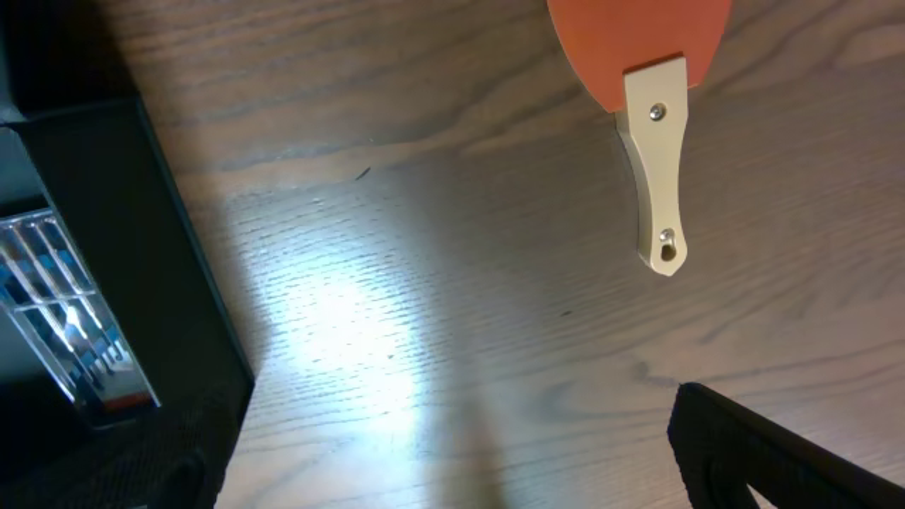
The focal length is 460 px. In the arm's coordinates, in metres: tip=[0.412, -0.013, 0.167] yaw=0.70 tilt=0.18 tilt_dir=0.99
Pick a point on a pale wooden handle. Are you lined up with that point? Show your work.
Pale wooden handle: pixel (658, 184)
Where the gripper would land: (396, 198)
Gap right in the image ≈ 0.148 m
Gap up in the image ≈ 0.007 m
Image right, in the arm's axes = (cos(yaw), sin(yaw)) = (cos(0.70), sin(0.70)) = (0.765, 0.644)
Image up, in the arm's axes = (-sin(yaw), cos(yaw)) = (-0.644, 0.765)
Move = gap right × image right + gap up × image up = 0.148 × (0.765, 0.644) + 0.007 × (-0.644, 0.765) = (0.109, 0.101) m
Target = tip + move = (0.412, -0.013) + (0.109, 0.101) = (0.521, 0.088) m
Distance to move = √(0.109² + 0.101²) = 0.149 m
Lined up (within 0.02 m)? 0.149 ≥ 0.02, so no
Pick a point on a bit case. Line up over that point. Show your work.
Bit case: pixel (64, 318)
Where the gripper would land: (396, 198)
Gap right in the image ≈ -0.183 m
Gap up in the image ≈ -0.058 m
Image right, in the arm's axes = (cos(yaw), sin(yaw)) = (cos(0.70), sin(0.70)) = (0.765, 0.644)
Image up, in the arm's axes = (-sin(yaw), cos(yaw)) = (-0.644, 0.765)
Move = gap right × image right + gap up × image up = -0.183 × (0.765, 0.644) + (-0.058) × (-0.644, 0.765) = (-0.103, -0.162) m
Target = tip + move = (0.412, -0.013) + (-0.103, -0.162) = (0.309, -0.175) m
Distance to move = √((-0.103)² + (-0.162)²) = 0.192 m
Already lined up (within 0.02 m)? 0.192 ≥ 0.02, so no
